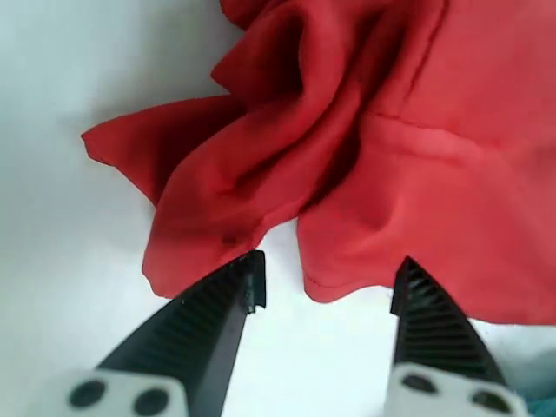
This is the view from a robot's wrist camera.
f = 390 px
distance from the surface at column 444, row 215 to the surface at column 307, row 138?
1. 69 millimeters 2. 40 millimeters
1. 69 millimeters
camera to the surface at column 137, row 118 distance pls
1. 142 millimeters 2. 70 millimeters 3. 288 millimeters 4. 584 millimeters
1. 142 millimeters
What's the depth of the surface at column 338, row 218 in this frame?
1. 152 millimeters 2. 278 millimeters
1. 152 millimeters
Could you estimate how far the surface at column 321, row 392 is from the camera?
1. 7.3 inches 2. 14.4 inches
1. 7.3 inches
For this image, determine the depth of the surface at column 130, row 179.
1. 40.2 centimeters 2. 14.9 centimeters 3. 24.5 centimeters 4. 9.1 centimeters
2. 14.9 centimeters
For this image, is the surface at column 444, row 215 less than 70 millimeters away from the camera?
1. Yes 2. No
2. No
